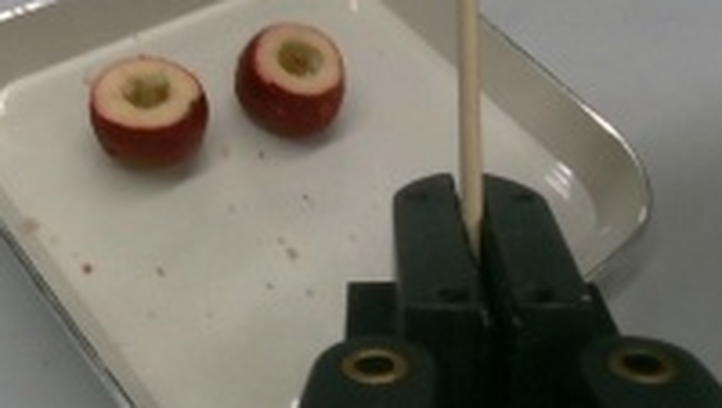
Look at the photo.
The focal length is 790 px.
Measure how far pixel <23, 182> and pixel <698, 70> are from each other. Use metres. Approx. 0.224 metres.
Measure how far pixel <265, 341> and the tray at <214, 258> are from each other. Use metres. Approx. 0.026 metres.
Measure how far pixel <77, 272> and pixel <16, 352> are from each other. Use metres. Approx. 0.022 metres.
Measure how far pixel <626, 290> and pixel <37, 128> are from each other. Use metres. Approx. 0.164 metres.
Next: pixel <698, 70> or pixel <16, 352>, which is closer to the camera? Pixel <16, 352>.
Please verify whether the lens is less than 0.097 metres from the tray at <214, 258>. No.
